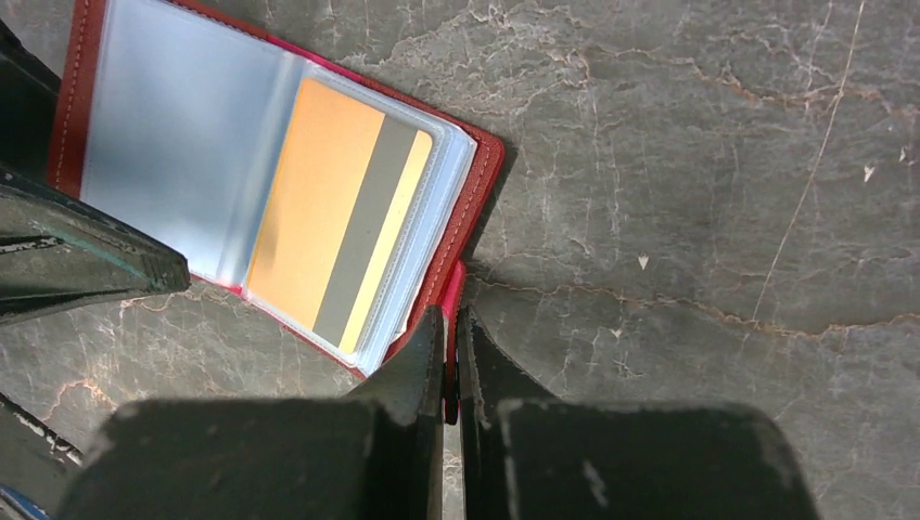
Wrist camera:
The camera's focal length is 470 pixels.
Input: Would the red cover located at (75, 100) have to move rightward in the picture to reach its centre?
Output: Yes
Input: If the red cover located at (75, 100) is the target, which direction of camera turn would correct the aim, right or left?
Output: Left
